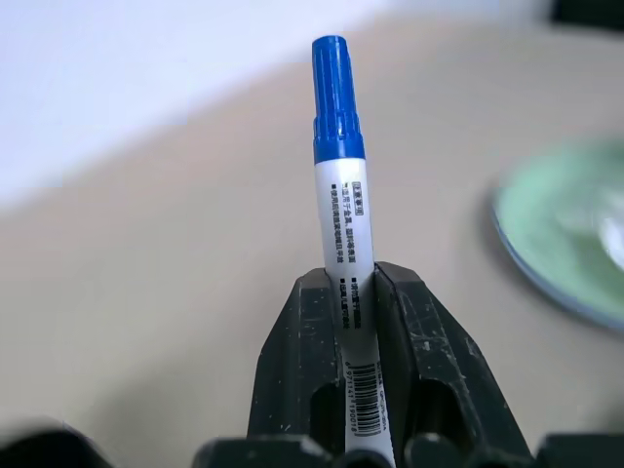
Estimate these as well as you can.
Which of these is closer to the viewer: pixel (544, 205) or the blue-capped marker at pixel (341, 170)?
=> The blue-capped marker at pixel (341, 170)
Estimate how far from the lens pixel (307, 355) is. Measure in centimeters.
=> 6.4 cm
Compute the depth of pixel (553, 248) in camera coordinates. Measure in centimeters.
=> 25.8 cm
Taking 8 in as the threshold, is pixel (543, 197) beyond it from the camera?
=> Yes
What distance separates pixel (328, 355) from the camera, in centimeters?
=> 6.4 cm
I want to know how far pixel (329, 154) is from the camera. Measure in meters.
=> 0.091 m
